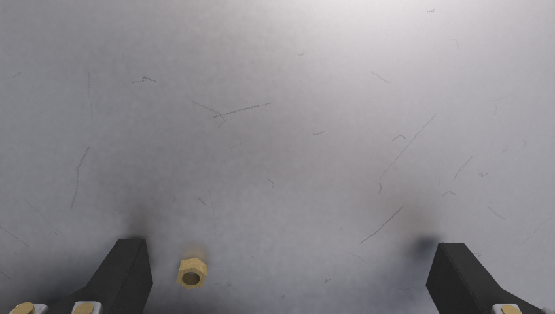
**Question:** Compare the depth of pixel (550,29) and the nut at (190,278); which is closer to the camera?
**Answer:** Pixel (550,29).

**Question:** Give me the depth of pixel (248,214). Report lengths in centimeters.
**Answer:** 12.3 centimeters.

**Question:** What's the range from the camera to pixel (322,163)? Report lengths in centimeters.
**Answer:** 11.6 centimeters.

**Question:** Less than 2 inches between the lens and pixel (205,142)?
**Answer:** No.

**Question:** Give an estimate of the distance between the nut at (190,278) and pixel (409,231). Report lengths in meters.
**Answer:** 0.081 meters.

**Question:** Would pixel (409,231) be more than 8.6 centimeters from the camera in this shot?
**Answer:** Yes.

